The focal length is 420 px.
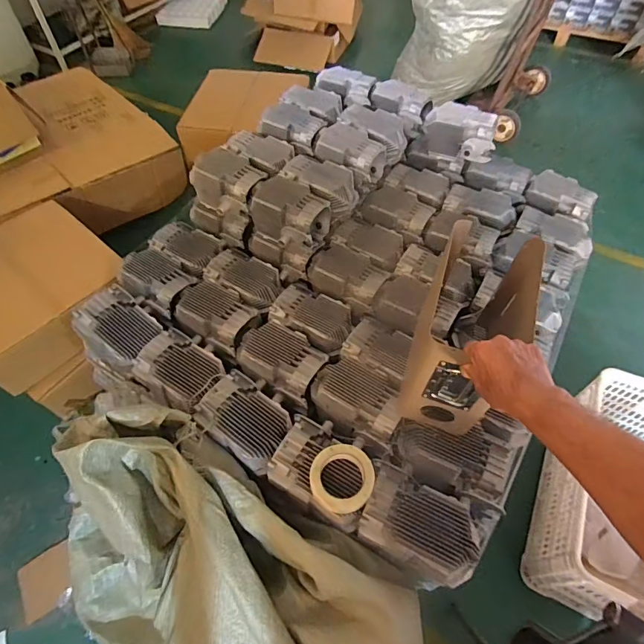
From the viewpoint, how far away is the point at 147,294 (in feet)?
3.440

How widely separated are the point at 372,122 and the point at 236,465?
3.313 feet

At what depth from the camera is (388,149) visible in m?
1.210

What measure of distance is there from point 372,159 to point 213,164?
43.5 centimetres

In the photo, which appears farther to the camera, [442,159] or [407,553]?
[442,159]

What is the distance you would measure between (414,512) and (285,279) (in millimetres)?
655

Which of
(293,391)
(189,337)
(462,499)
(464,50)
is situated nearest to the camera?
(462,499)

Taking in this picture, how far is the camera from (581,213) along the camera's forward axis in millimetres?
1202

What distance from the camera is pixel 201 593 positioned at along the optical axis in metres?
0.713

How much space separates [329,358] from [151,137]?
158.8cm

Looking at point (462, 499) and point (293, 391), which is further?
point (293, 391)

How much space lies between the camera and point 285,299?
3.394ft

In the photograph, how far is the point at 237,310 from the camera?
3.301 feet

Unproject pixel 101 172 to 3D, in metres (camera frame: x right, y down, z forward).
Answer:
(-0.961, -0.653, 1.825)

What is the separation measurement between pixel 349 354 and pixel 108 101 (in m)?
2.004

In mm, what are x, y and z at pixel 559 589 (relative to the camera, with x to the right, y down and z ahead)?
(617, 694, 1087)

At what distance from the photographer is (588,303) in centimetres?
176.5

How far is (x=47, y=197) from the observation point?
1663 millimetres

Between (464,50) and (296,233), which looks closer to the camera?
(296,233)

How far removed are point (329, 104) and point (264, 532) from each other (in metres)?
1.200

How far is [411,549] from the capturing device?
2.293ft

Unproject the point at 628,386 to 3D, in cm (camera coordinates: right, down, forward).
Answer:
(92.9, 19.5, 127.2)

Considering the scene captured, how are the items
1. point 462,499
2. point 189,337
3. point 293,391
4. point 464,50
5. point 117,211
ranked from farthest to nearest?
1. point 464,50
2. point 117,211
3. point 189,337
4. point 293,391
5. point 462,499
